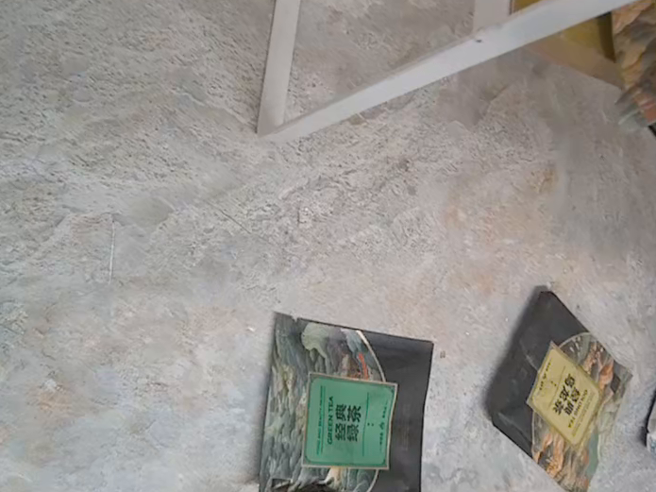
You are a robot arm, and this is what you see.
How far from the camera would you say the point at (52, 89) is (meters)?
Depth: 0.248 m.
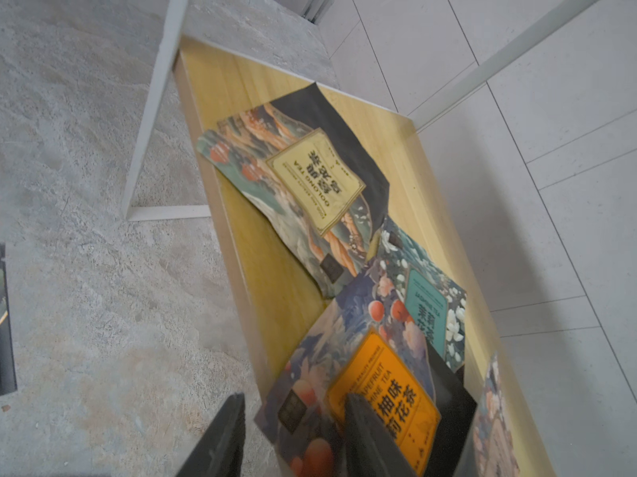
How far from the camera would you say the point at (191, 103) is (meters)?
Depth: 0.103 m.
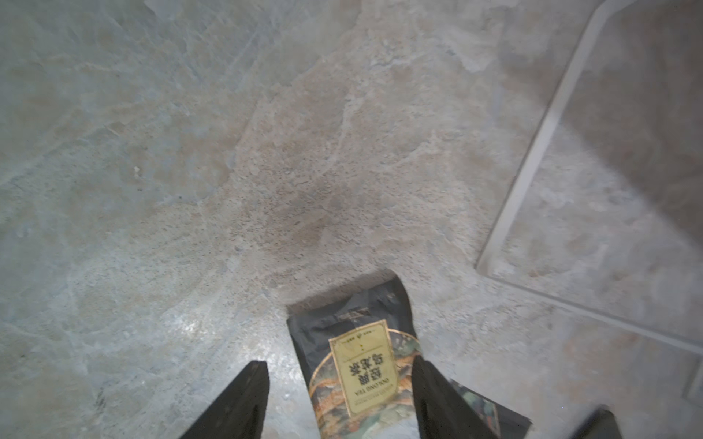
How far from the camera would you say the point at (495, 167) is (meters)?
Depth: 0.169 m.
